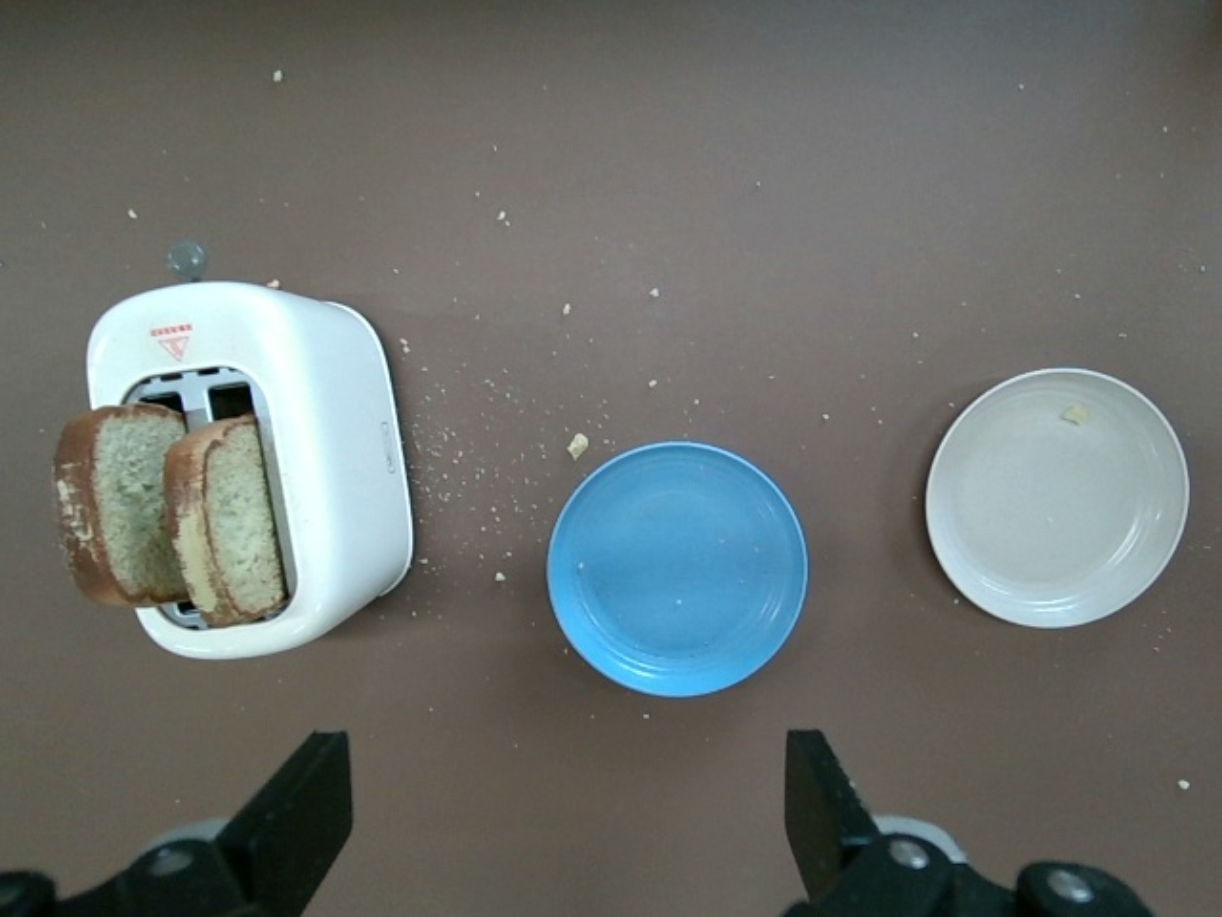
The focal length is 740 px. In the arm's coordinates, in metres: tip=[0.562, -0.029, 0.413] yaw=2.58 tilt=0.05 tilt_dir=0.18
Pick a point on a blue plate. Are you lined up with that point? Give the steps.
Blue plate: at (676, 554)
Where the gripper would land: (622, 484)
Offset right in the picture: about 0.042 m
Offset up in the picture: about -0.057 m
Picture right, in the arm's axes = (cos(yaw), sin(yaw)) = (cos(2.58), sin(2.58)) = (-0.846, 0.533)
Picture up, in the arm's axes = (-sin(yaw), cos(yaw)) = (-0.533, -0.846)
Move = offset right * picture right + offset up * picture up = 0.042 * (-0.846, 0.533) + (-0.057) * (-0.533, -0.846) = (-0.005, 0.071) m
Goal = tip + move = (0.562, -0.029) + (-0.005, 0.071) = (0.557, 0.042) m
Length of the move = sqrt((-0.005)^2 + 0.071^2) = 0.071 m
Lined up (within 0.02 m)? 0.071 >= 0.02, so no
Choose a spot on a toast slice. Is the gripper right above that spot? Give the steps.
Toast slice: at (111, 449)
Where the gripper would land: (622, 484)
Offset right in the picture: about -0.247 m
Offset up in the picture: about 0.053 m
Picture right, in the arm's axes = (cos(yaw), sin(yaw)) = (cos(2.58), sin(2.58)) = (-0.846, 0.533)
Picture up, in the arm's axes = (-sin(yaw), cos(yaw)) = (-0.533, -0.846)
Move = offset right * picture right + offset up * picture up = -0.247 * (-0.846, 0.533) + 0.053 * (-0.533, -0.846) = (0.181, -0.176) m
Goal = tip + move = (0.562, -0.029) + (0.181, -0.176) = (0.743, -0.205) m
Length of the move = sqrt(0.181^2 + (-0.176)^2) = 0.252 m
Lined up (within 0.02 m)? 0.252 >= 0.02, so no
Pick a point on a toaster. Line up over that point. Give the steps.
Toaster: at (214, 352)
Where the gripper would land: (622, 484)
Offset right in the picture: about -0.225 m
Offset up in the picture: about 0.102 m
Picture right, in the arm's axes = (cos(yaw), sin(yaw)) = (cos(2.58), sin(2.58)) = (-0.846, 0.533)
Picture up, in the arm's axes = (-sin(yaw), cos(yaw)) = (-0.533, -0.846)
Move = offset right * picture right + offset up * picture up = -0.225 * (-0.846, 0.533) + 0.102 * (-0.533, -0.846) = (0.136, -0.206) m
Goal = tip + move = (0.562, -0.029) + (0.136, -0.206) = (0.698, -0.235) m
Length of the move = sqrt(0.136^2 + (-0.206)^2) = 0.247 m
Lined up already (within 0.02 m)? 0.247 >= 0.02, so no
